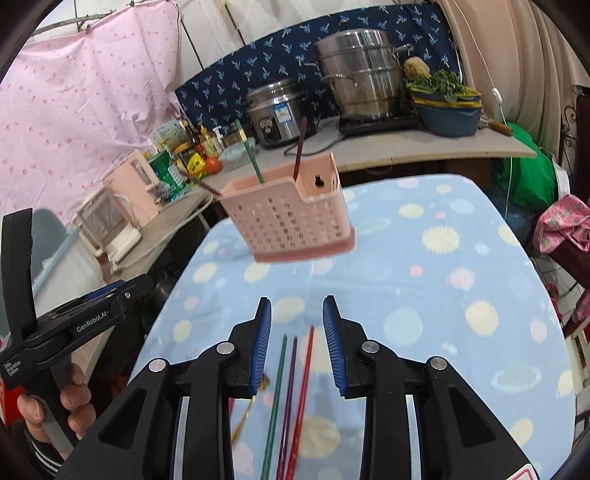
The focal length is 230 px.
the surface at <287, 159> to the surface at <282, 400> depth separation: 48 cm
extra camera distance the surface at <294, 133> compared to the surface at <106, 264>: 22 cm
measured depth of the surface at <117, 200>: 57 cm
